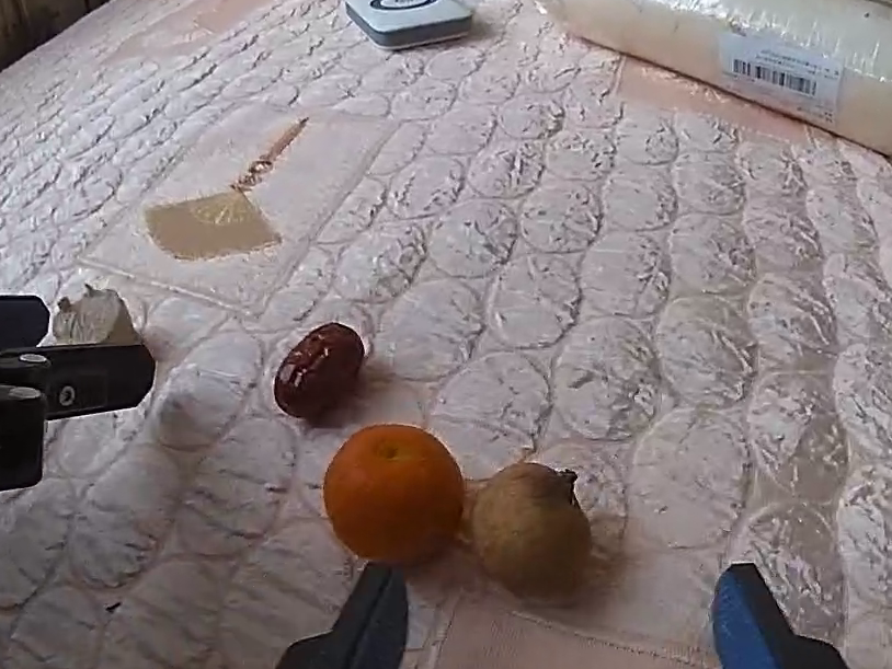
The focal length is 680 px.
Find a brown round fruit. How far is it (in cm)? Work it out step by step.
Position in the image: (321, 369)
Opposite edges: (282, 410), (356, 335)
Size in the image = sqrt((356 - 282)^2 + (410 - 335)^2) = 105 px
Physical size: about 2.9 cm
Distance from the camera = focal length * physical size / size in the image = 680 * 2.9 / 105 = 18.8 cm
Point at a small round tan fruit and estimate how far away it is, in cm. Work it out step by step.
Position in the image: (528, 522)
Opposite edges: (530, 463), (530, 599)
Size in the image = 599 - 463 = 136 px
Physical size: about 2.9 cm
Distance from the camera = focal length * physical size / size in the image = 680 * 2.9 / 136 = 14.5 cm
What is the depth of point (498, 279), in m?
0.217
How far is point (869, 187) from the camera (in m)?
0.262
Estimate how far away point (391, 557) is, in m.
0.145
